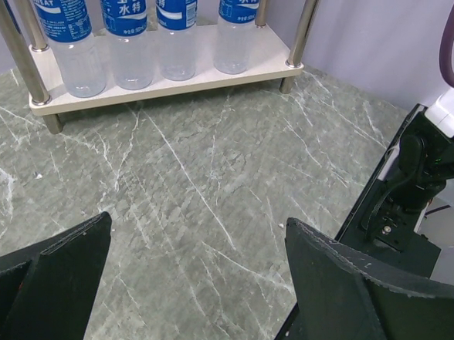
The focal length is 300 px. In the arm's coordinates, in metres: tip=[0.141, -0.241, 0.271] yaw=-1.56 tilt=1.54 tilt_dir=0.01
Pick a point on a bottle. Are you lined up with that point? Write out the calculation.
Bottle: at (64, 18)
Spot straight below the gripper: (185, 336)
Offset right in the picture ≈ -0.184 m
Offset up in the picture ≈ 0.335 m
Picture right, in the arm's axes = (cos(yaw), sin(yaw)) = (cos(-1.56), sin(-1.56)) = (0.011, -1.000)
Picture up, in the arm's axes = (-sin(yaw), cos(yaw)) = (1.000, 0.011)
Move = offset right · picture right + offset up · picture up = -0.184 · (0.011, -1.000) + 0.335 · (1.000, 0.011) = (0.333, 0.188) m
Target = tip + move = (0.141, -0.241) + (0.333, 0.188) = (0.474, -0.053) m
Distance to move = √(0.333² + 0.188²) = 0.382 m
Lined up (within 0.02 m)? 0.382 ≥ 0.02, so no
